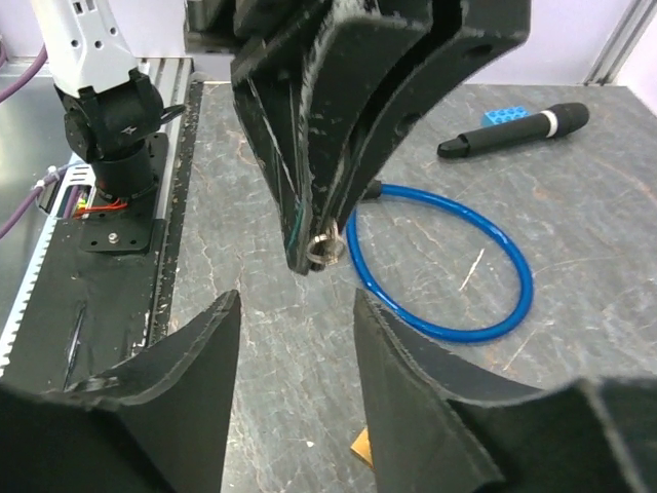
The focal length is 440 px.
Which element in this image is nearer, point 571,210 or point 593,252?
point 593,252

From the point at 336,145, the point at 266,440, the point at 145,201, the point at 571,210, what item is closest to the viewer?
the point at 336,145

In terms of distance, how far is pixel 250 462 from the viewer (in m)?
0.34

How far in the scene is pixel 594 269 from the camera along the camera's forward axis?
0.50m

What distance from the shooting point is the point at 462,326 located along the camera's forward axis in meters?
0.43

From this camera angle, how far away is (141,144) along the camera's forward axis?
1.491 ft

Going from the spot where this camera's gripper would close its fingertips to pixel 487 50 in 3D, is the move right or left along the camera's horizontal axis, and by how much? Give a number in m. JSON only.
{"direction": "right", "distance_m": 0.049}

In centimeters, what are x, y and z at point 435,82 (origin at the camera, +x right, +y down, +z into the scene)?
(2.8, -4.3, 11.9)

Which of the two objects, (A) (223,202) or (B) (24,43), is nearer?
(A) (223,202)

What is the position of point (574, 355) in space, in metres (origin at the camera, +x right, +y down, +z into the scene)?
(0.229, 0.102, 0.427)

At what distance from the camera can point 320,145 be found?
0.13m

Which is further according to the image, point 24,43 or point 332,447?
point 24,43

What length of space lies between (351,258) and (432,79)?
14.01 inches

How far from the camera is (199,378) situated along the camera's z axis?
0.09m

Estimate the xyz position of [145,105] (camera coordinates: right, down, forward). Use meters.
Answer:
(-0.174, -0.134, 0.410)

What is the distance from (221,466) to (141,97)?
0.38 m

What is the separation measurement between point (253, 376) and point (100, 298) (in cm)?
16.8

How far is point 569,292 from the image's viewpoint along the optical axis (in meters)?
0.47

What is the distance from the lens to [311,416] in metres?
0.36

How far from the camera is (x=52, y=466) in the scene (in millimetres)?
42

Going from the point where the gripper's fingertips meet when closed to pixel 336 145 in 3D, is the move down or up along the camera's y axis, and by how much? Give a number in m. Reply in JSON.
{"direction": "up", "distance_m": 0.048}

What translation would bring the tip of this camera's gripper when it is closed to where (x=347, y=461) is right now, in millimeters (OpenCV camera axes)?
(25, 150, 196)

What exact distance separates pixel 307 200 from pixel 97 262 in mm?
364

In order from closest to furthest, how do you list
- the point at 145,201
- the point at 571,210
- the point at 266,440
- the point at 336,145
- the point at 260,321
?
the point at 336,145 < the point at 266,440 < the point at 260,321 < the point at 145,201 < the point at 571,210

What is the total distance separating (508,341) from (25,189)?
0.55m

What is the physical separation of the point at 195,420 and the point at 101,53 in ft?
1.24

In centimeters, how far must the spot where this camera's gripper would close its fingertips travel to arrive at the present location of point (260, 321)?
27.7
